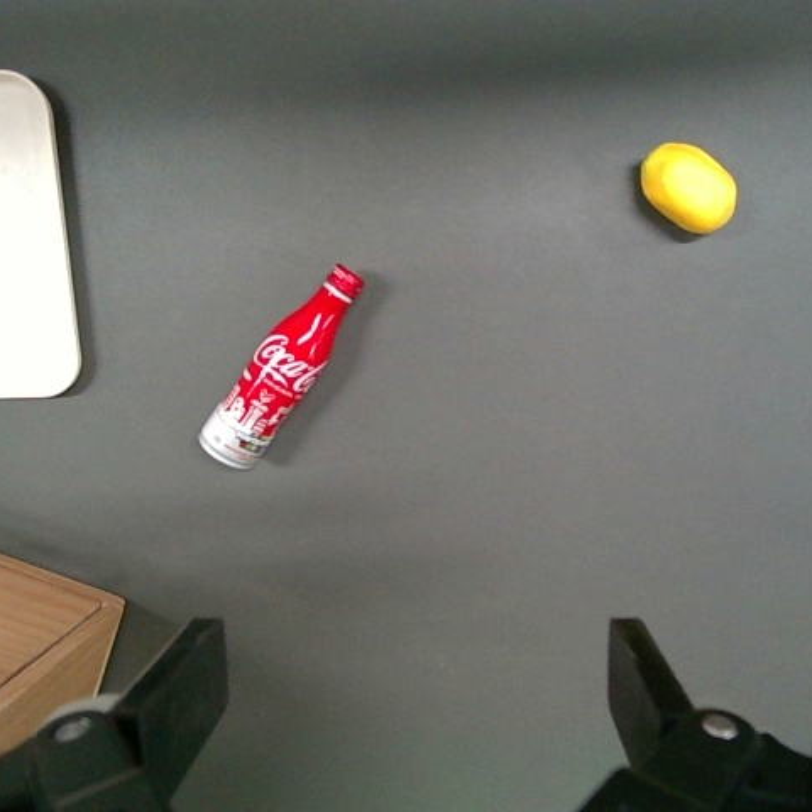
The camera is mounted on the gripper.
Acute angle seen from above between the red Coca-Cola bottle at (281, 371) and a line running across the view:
53 deg
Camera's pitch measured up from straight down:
11 deg
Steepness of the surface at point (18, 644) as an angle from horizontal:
90 deg
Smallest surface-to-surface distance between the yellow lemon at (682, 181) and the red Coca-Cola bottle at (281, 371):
23 cm
